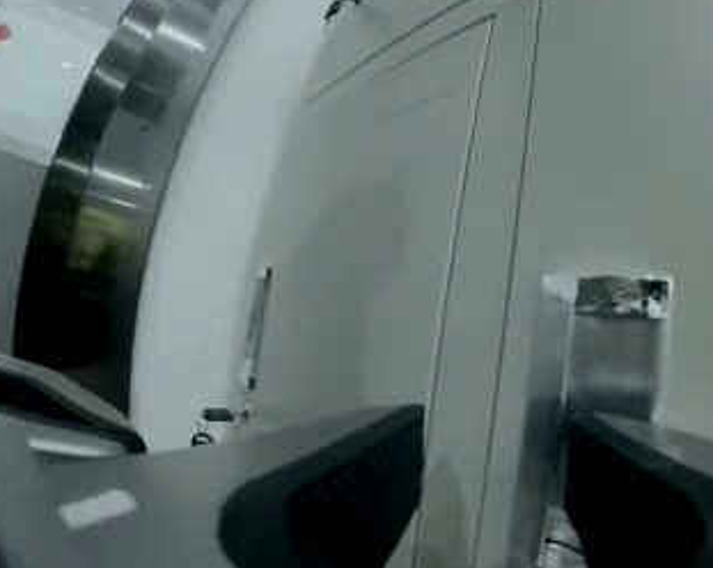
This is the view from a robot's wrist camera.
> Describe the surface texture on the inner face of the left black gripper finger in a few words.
Small raised bumps or ridges
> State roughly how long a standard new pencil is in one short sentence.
A standard new pencil is about 19 centimetres long.
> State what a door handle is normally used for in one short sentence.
It is used to pull or push a door open or closed.
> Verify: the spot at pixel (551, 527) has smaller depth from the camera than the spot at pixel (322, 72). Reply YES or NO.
YES
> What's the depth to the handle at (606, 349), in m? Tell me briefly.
Roughly 0.079 m from the viewpoint.
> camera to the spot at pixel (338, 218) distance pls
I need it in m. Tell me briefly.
The depth is 0.234 m.
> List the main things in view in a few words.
Grey panelled door, metal handles, shiny metal strip, gripper fingers
